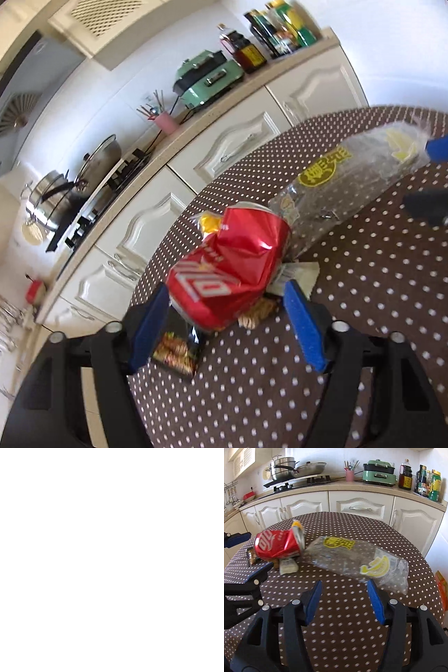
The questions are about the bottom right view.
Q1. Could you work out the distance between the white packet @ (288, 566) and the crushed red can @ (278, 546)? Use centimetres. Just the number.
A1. 4.3

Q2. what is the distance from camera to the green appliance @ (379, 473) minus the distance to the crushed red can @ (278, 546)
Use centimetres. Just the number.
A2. 30.4

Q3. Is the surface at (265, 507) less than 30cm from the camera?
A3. No

